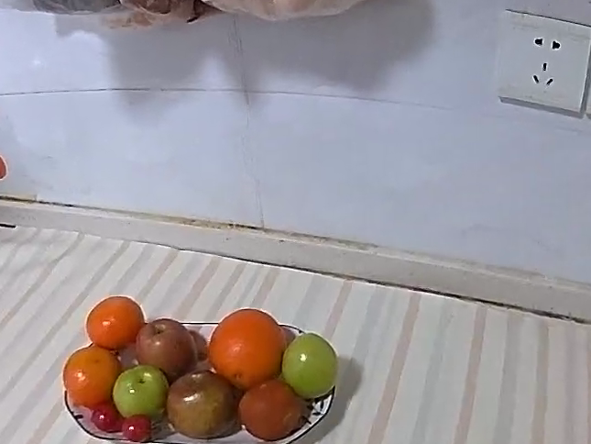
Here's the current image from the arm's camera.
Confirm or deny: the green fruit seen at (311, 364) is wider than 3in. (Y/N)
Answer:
N
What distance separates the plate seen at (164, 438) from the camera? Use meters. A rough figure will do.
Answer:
approximately 0.54m
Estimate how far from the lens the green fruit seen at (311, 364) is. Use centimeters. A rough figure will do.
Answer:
approximately 51cm
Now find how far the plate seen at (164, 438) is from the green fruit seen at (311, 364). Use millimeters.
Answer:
approximately 159mm
